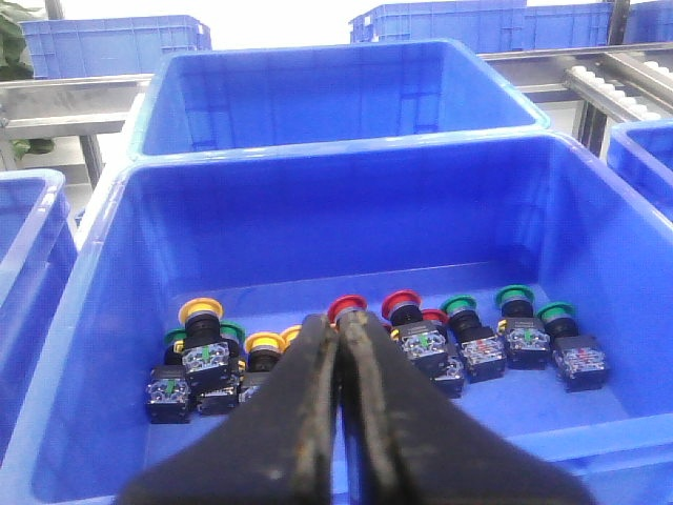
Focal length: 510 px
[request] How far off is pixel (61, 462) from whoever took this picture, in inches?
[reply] It's 10.7 inches away.
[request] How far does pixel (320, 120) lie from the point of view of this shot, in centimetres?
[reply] It's 80.7 centimetres away.
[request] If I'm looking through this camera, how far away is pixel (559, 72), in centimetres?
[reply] Somewhere near 119.2 centimetres.
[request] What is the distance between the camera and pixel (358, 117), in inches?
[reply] 31.9 inches.
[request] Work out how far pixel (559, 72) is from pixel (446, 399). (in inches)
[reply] approx 50.1 inches
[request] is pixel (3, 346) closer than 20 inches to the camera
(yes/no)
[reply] yes
